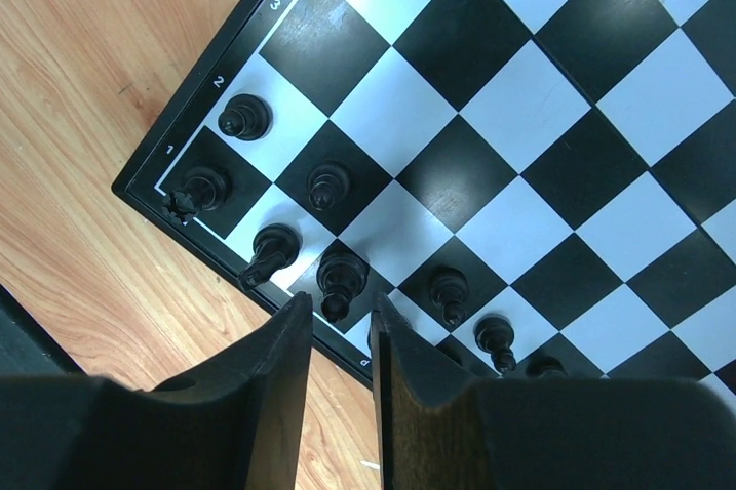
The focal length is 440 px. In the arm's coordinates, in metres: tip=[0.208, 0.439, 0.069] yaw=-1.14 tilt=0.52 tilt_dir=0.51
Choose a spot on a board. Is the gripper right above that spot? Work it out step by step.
Board: at (559, 135)
Going straight down, the gripper lands at: (343, 284)
Offset right in the picture ≈ 0.074 m
Offset up in the picture ≈ 0.052 m
Picture right, in the arm's axes = (cos(yaw), sin(yaw)) = (cos(-1.14), sin(-1.14)) = (0.418, -0.909)
Picture up, in the arm's axes = (-sin(yaw), cos(yaw)) = (0.909, 0.418)
Move = offset right * picture right + offset up * picture up = 0.074 * (0.418, -0.909) + 0.052 * (0.909, 0.418) = (0.078, -0.046) m
Target = tip + move = (0.208, 0.439) + (0.078, -0.046) = (0.286, 0.393) m
Length of the move = sqrt(0.078^2 + (-0.046)^2) = 0.091 m
Lined up (within 0.02 m)? 0.091 >= 0.02, so no
